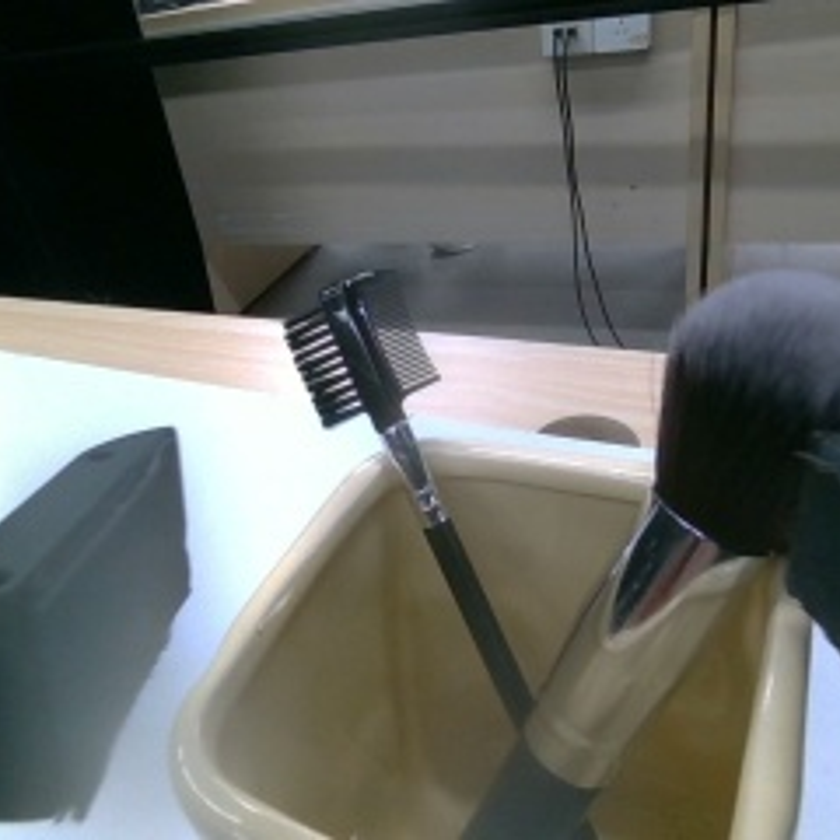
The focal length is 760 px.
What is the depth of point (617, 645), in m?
0.121
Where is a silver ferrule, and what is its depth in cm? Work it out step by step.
Pixel: (649, 617)
Edge pixels: (580, 620), (678, 681)
Span in the image = √((678 - 580)² + (681 - 620)²) = 115 px
Physical span ≈ 1.8 cm
Distance from the camera = focal length × physical span / span in the image = 760 × 1.8 / 115 = 11.9 cm
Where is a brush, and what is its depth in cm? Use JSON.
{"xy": [799, 362], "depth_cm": 9.8}
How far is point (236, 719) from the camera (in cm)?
11.4
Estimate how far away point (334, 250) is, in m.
2.132
